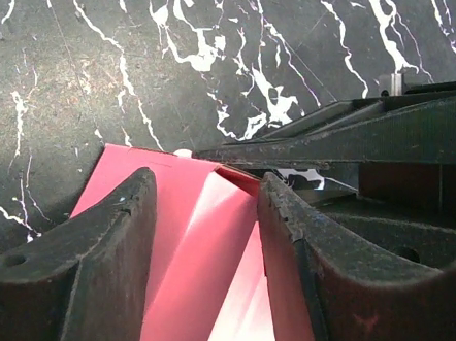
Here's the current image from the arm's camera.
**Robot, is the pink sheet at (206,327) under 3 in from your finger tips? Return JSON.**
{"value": true}

